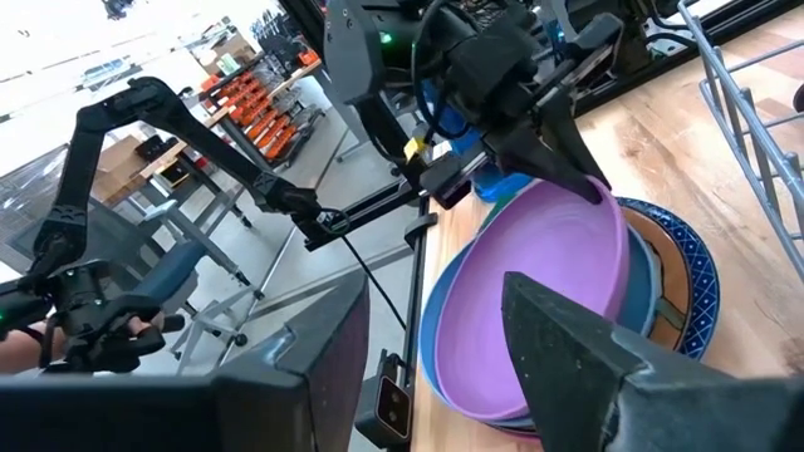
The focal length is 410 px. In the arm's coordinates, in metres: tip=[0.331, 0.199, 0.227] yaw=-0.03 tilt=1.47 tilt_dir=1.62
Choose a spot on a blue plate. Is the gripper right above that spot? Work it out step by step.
Blue plate: at (699, 259)
Spot straight below the gripper: below the picture
Gap right in the picture ≈ 0.110 m
Gap up in the picture ≈ 0.143 m
Picture right, in the arm's axes = (cos(yaw), sin(yaw)) = (cos(-0.03), sin(-0.03)) = (1.000, -0.030)
Picture up, in the arm's axes = (-sin(yaw), cos(yaw)) = (0.030, 1.000)
Move = gap right · picture right + gap up · picture up = 0.110 · (1.000, -0.030) + 0.143 · (0.030, 1.000) = (0.114, 0.140) m
Goal = tip + move = (0.331, 0.199) + (0.114, 0.140) = (0.445, 0.339) m
Length of the move = √(0.114² + 0.140²) = 0.181 m
Lined up (within 0.02 m)? 0.181 ≥ 0.02, so no
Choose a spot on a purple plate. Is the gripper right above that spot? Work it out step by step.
Purple plate: at (554, 237)
Spot straight below the gripper: below the picture
Gap right in the picture ≈ 0.038 m
Gap up in the picture ≈ 0.208 m
Picture right, in the arm's axes = (cos(yaw), sin(yaw)) = (cos(-0.03), sin(-0.03)) = (1.000, -0.030)
Picture up, in the arm's axes = (-sin(yaw), cos(yaw)) = (0.030, 1.000)
Move = gap right · picture right + gap up · picture up = 0.038 · (1.000, -0.030) + 0.208 · (0.030, 1.000) = (0.044, 0.207) m
Goal = tip + move = (0.331, 0.199) + (0.044, 0.207) = (0.375, 0.406) m
Length of the move = √(0.044² + 0.207²) = 0.212 m
Lined up (within 0.02 m)? 0.212 ≥ 0.02, so no
